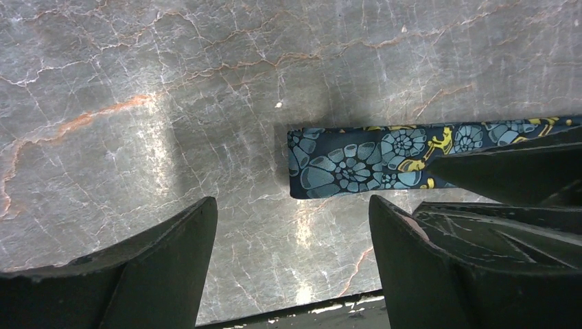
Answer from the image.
Operator: Is it the gray table at (137, 103) or the point at (251, 170) that's closer to the camera?
Robot: gray table at (137, 103)
Operator: Distance between the gray table at (137, 103) and the point at (263, 83) please
Use millimetres. No need to be exact. Digits only.
Robot: 77
Operator: For this image, determine the depth of the point at (342, 48). Use millimetres. No need to be exact. Digits only.
Robot: 202
Operator: I'd like the distance from the camera to the point at (24, 266). Use millimetres. No need to be exact. Digits only.
Robot: 180
Operator: When you look at this photo, can you tell me which of the two, the point at (452, 131) or the point at (263, 83), is positioned farther away from the camera that took it?
Robot: point at (452, 131)
Operator: How far does the camera sit from the point at (42, 194), in millimetres? No need to be exact. Digits only.
Robot: 174
